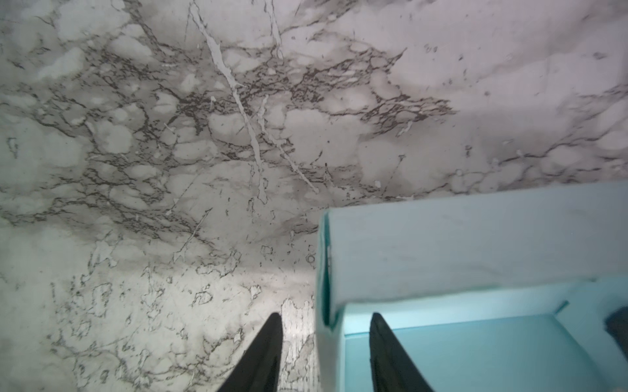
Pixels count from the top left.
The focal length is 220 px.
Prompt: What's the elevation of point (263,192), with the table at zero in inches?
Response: ~0.0 inches

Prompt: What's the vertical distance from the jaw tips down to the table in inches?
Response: ~2.6 inches

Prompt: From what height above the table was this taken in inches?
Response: ~6.4 inches

